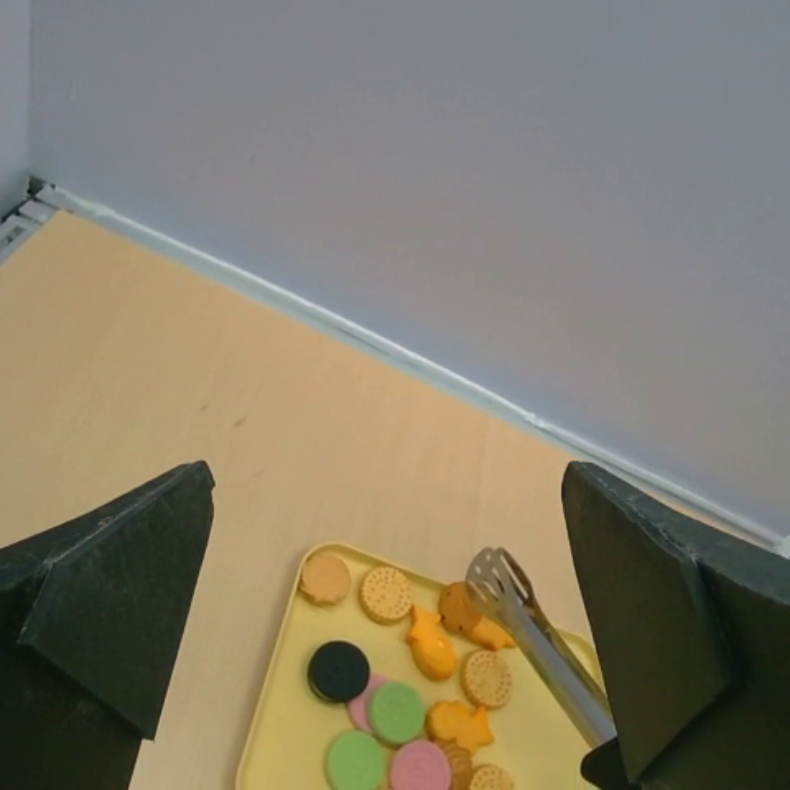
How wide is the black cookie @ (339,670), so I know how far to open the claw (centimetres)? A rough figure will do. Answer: about 5 cm
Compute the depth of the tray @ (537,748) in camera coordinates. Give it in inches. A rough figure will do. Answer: about 21 in
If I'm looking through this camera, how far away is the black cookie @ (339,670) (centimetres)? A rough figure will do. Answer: about 49 cm
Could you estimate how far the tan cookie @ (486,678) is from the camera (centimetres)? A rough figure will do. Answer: about 54 cm
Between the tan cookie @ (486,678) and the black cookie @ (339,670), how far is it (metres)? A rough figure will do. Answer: about 0.13 m
